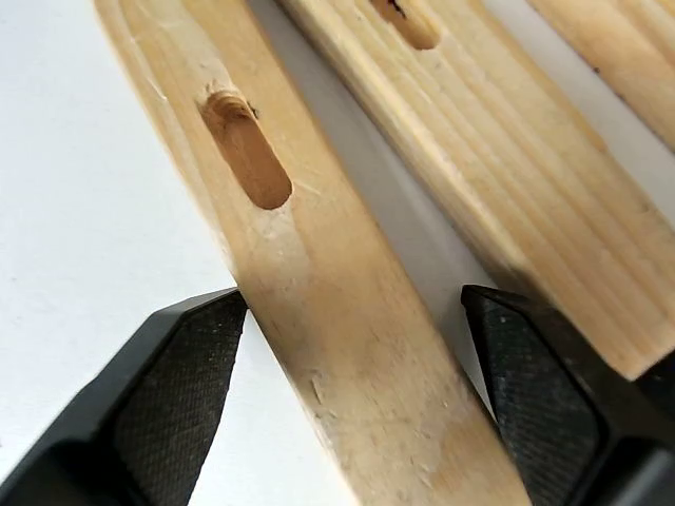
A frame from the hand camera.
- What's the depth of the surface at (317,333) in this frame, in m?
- The camera is 0.081 m from the surface at (317,333).
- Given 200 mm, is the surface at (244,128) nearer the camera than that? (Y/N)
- Y
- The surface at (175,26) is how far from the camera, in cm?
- Estimated at 9.7 cm.
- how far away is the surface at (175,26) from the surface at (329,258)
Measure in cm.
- ~8.7 cm
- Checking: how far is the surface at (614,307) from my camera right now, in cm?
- Roughly 8.6 cm from the viewpoint.
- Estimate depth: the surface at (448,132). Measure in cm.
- Maybe 9.4 cm.
